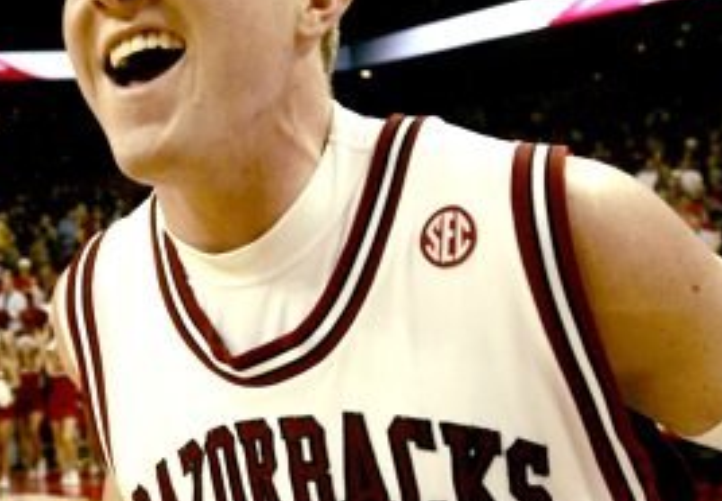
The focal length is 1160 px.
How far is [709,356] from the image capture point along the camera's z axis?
41.7 inches

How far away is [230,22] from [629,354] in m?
0.48

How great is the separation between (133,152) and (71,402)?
37.0ft

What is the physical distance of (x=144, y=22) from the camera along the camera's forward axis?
44.1 inches

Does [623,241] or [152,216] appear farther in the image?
[152,216]

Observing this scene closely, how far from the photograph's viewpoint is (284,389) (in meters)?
1.17

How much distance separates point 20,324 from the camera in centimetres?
1312

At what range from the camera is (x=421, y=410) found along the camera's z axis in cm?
110

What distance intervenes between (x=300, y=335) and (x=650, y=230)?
0.35 metres

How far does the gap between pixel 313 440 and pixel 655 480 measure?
1.06 feet

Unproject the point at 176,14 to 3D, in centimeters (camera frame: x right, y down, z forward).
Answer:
(-18, -23, 111)

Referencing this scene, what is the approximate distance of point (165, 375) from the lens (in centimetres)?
127

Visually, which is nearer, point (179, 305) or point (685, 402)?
point (685, 402)

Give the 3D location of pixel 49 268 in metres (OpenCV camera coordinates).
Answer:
(-4.41, 0.24, 16.08)

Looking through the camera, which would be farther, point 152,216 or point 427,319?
point 152,216

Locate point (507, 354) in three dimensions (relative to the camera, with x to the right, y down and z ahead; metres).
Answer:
(0.13, 0.10, 1.08)

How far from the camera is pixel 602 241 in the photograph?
1053 mm

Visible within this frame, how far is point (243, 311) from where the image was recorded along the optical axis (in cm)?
123

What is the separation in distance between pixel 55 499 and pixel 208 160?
9905 mm

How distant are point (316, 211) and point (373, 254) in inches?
3.2

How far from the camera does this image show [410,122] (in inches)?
49.6
